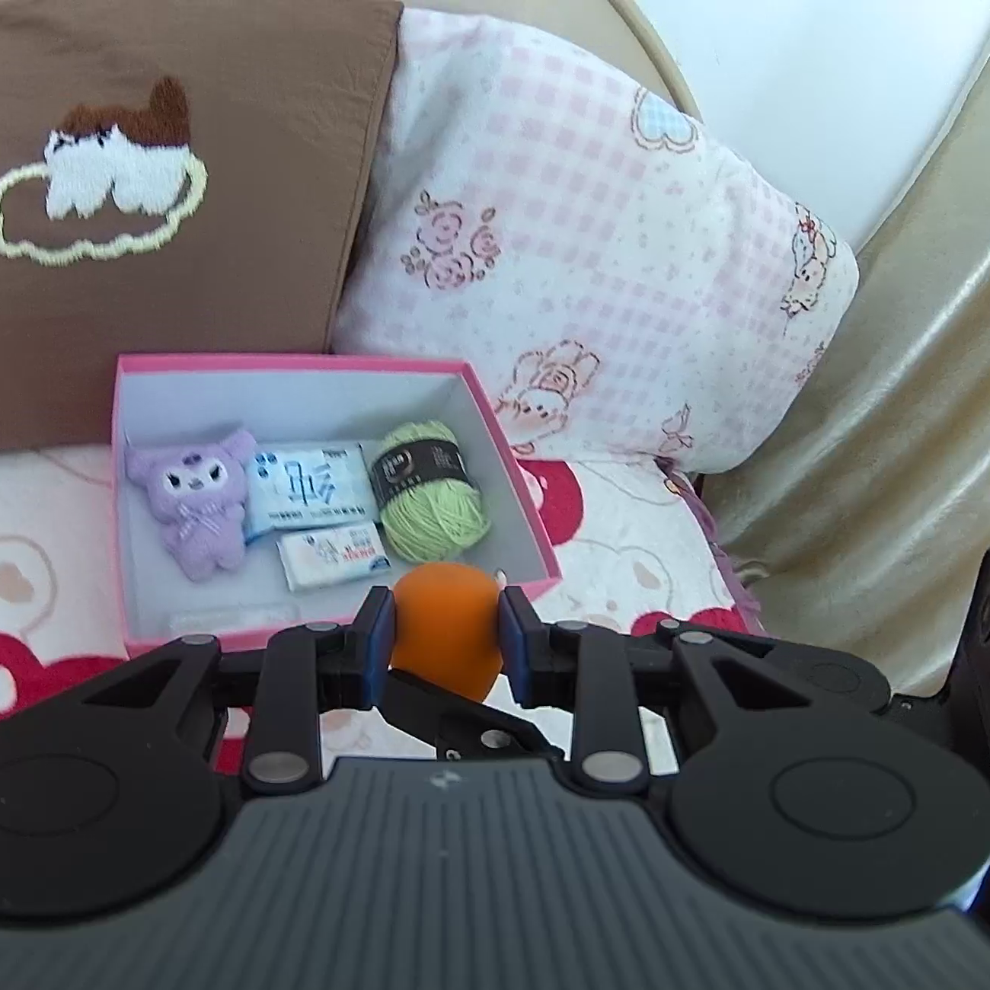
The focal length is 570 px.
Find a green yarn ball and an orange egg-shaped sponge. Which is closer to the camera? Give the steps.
Green yarn ball: pixel (432, 495), depth ≈ 43.1 cm
Orange egg-shaped sponge: pixel (445, 632), depth ≈ 14.9 cm
Comparison: 14.9 < 43.1
Closer to the camera: orange egg-shaped sponge
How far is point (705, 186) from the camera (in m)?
0.421
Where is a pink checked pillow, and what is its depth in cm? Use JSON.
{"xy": [589, 251], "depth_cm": 44.4}
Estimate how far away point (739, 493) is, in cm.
90.4
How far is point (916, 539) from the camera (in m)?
0.602
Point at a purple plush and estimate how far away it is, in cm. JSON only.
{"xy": [193, 499], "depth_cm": 38.5}
